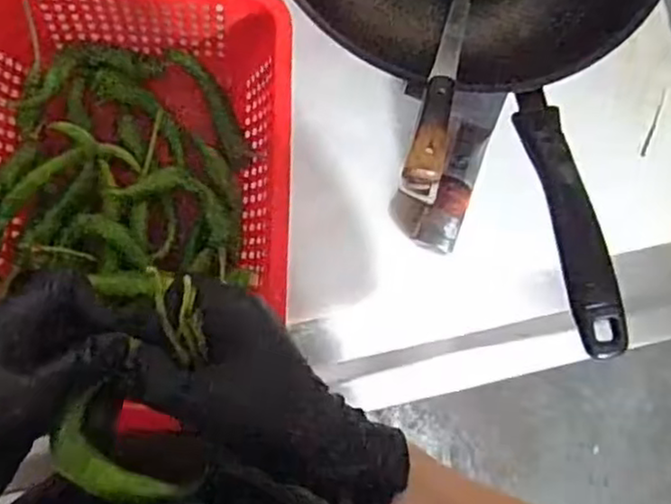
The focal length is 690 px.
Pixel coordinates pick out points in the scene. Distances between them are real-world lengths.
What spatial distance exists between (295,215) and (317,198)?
2.4 centimetres

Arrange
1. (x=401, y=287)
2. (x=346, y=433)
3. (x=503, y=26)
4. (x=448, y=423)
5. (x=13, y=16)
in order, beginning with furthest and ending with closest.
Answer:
(x=448, y=423) > (x=401, y=287) > (x=503, y=26) > (x=13, y=16) > (x=346, y=433)

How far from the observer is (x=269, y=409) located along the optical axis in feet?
1.21

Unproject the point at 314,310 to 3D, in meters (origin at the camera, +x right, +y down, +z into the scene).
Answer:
(-0.018, 0.048, 0.582)

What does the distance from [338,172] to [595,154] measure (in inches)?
9.48

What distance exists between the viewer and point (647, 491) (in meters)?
1.50

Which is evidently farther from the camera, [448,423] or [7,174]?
[448,423]

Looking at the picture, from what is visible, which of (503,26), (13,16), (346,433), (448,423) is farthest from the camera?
(448,423)

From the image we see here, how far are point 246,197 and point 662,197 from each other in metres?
0.37

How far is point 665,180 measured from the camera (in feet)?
2.03

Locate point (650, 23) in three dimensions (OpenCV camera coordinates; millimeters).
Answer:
(280, -204, 621)

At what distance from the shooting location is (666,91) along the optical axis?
615 millimetres

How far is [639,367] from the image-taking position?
1.41 meters

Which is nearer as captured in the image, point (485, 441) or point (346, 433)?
point (346, 433)

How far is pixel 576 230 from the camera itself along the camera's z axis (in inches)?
18.57

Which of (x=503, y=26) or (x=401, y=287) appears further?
(x=401, y=287)

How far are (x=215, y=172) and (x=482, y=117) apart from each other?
0.23 meters

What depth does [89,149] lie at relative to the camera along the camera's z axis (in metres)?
0.50

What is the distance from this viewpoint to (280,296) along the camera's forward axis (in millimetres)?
471

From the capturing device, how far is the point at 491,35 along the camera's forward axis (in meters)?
0.59

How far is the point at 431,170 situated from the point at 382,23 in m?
0.22

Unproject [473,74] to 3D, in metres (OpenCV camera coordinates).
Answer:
(0.117, -0.152, 0.591)

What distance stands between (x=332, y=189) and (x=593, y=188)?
245 millimetres
